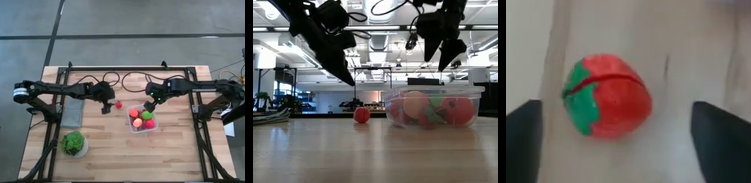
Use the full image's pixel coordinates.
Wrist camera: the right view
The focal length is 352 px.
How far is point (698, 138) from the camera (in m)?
0.10
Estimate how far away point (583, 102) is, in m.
0.18
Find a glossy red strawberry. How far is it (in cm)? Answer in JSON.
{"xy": [606, 94], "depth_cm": 17.6}
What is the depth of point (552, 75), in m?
0.22
